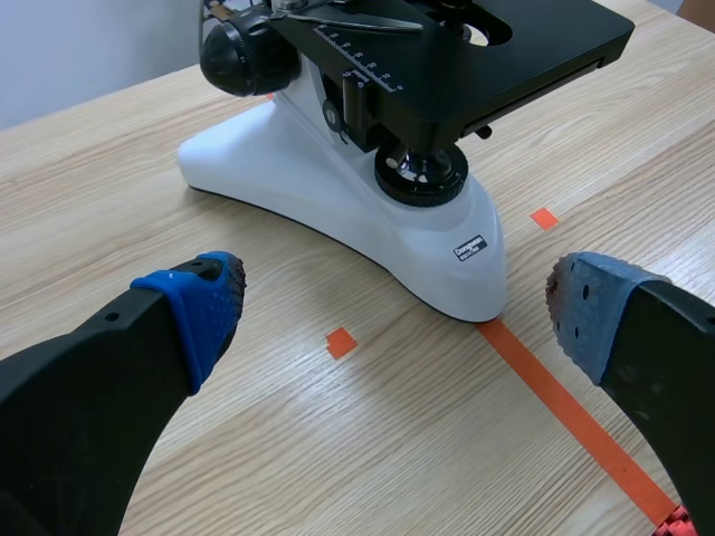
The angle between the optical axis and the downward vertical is 34 degrees.
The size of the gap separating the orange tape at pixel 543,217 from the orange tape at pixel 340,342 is 19.5 cm.
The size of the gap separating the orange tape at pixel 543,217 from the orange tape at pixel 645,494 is 10.8 cm.
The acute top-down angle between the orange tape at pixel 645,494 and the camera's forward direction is 34 degrees.
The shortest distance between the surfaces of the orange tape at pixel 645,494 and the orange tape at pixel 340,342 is 9.0 cm.
